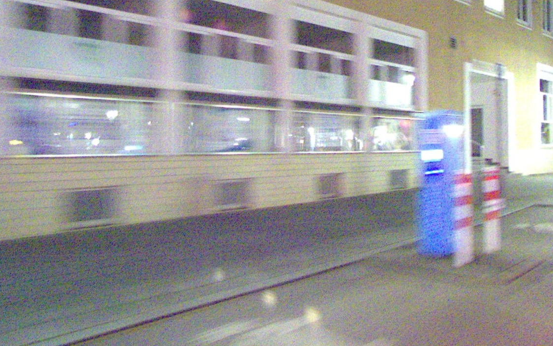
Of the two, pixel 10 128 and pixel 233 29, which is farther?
pixel 233 29

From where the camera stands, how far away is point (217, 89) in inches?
370

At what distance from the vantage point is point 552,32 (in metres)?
21.6

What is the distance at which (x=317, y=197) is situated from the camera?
1133 cm

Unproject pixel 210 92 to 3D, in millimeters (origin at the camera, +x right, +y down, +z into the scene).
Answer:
(-1246, -1461, 9012)

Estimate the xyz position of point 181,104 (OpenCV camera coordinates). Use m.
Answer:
(-1.71, -1.18, 8.57)

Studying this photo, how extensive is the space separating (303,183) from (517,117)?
11.9m

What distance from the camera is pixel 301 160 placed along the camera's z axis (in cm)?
1095

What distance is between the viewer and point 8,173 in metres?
6.62

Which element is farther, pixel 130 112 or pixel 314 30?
pixel 314 30

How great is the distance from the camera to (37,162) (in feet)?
22.7

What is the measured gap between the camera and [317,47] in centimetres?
1142

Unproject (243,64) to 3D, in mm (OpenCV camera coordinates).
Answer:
(-676, -2131, 9801)

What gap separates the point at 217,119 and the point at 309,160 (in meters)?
2.66

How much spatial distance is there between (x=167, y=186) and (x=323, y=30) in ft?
21.1

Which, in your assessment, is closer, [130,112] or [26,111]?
[26,111]

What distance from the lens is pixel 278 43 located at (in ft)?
34.1

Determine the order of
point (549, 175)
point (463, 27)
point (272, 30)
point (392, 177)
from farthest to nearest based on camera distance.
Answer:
point (549, 175) > point (463, 27) > point (392, 177) > point (272, 30)

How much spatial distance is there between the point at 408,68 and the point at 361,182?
3978mm

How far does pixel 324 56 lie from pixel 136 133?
7.03 metres

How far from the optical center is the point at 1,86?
21.3 feet

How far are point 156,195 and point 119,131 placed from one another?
1.26 metres

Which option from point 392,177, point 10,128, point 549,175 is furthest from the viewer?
point 549,175
